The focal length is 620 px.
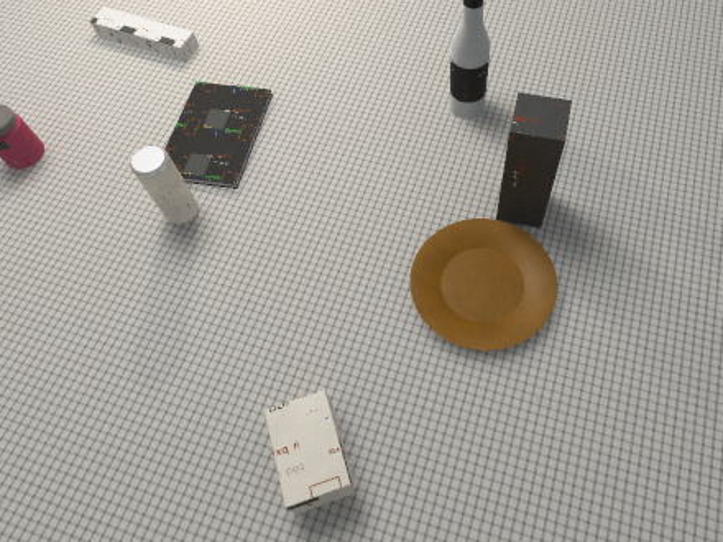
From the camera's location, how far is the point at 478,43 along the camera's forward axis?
0.89m

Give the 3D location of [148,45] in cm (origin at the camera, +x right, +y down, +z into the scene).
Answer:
(-39.0, -41.8, 115.7)

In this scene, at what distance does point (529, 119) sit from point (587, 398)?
1.208 feet

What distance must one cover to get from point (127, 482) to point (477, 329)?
48.8 centimetres

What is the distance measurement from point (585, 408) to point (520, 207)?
29.2 cm

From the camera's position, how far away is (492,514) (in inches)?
29.15

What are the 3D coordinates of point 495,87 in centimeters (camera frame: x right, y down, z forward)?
(23.5, -32.0, 104.9)

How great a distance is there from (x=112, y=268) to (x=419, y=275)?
18.23 inches

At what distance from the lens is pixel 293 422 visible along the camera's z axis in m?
0.76

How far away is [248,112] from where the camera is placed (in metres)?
1.06

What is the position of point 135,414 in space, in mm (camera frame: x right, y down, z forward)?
(-296, 189, 850)

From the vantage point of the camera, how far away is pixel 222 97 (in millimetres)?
1084

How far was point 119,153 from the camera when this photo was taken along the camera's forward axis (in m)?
1.06

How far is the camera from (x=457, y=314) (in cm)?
85.8

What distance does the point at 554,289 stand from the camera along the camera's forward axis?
2.780ft

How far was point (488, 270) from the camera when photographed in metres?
0.89
